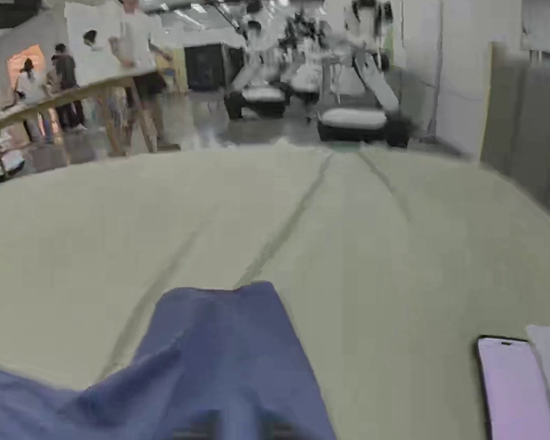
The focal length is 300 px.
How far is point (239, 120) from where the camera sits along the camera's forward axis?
139.83 inches

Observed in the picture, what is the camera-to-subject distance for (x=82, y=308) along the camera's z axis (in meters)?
0.281

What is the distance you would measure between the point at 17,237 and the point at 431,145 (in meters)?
3.082

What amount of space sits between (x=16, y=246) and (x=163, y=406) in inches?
19.78

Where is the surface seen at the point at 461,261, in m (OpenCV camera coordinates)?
(0.245, 0.042, 0.345)

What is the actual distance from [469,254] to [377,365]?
0.239m

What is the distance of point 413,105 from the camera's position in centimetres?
307.1

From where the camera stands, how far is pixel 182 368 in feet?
0.543

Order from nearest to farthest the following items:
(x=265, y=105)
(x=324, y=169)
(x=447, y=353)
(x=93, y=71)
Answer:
1. (x=447, y=353)
2. (x=324, y=169)
3. (x=93, y=71)
4. (x=265, y=105)

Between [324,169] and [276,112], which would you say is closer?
[324,169]

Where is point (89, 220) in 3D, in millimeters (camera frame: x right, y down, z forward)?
(-334, -13, 476)

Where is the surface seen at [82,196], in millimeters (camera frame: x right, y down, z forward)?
(-432, -74, 592)

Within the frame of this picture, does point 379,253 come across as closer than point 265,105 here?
Yes

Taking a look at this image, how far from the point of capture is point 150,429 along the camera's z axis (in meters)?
0.126

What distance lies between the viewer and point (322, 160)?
69.2 centimetres

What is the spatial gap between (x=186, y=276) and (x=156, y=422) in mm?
205

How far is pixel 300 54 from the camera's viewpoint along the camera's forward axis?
162.49 inches

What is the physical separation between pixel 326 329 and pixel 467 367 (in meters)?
0.139

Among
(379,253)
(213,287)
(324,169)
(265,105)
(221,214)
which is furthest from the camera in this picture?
(265,105)

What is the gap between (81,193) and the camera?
605 millimetres

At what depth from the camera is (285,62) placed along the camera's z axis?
13.826 ft

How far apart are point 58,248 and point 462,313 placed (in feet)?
1.851

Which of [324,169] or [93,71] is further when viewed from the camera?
[93,71]
